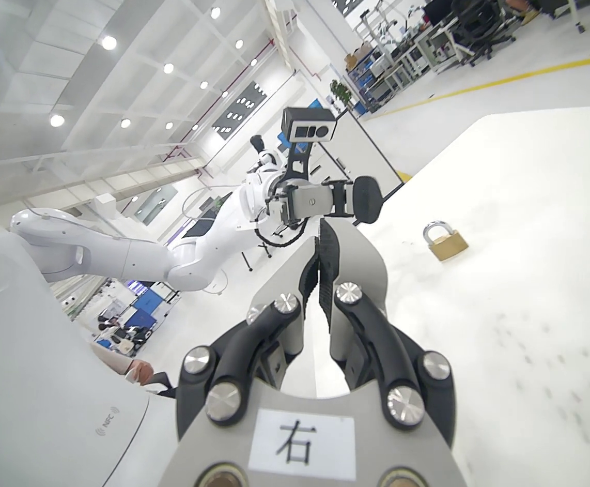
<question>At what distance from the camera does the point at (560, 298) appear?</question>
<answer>approx. 204 millimeters</answer>
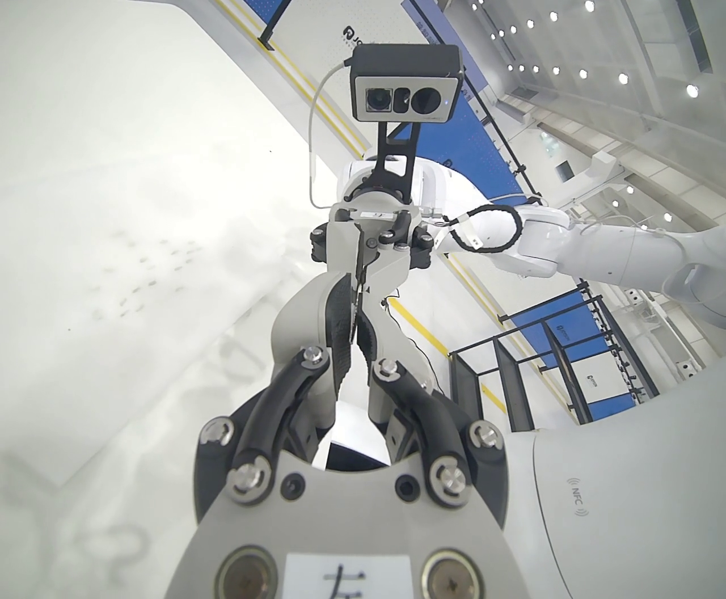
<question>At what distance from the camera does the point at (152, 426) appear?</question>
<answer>approx. 201 millimeters</answer>
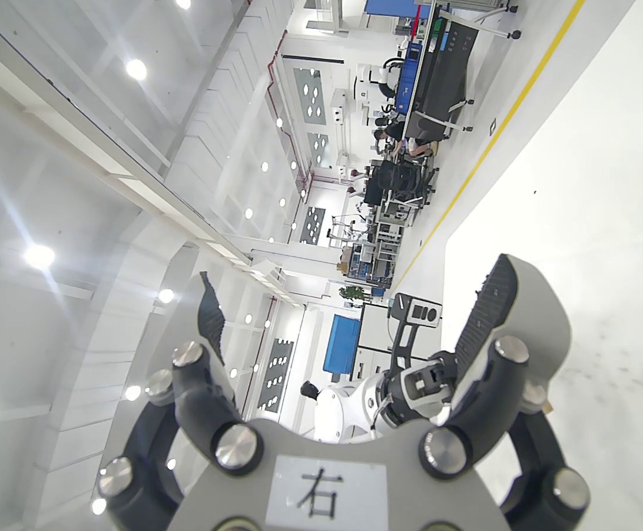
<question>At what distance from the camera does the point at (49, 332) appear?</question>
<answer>approx. 3475 millimeters</answer>
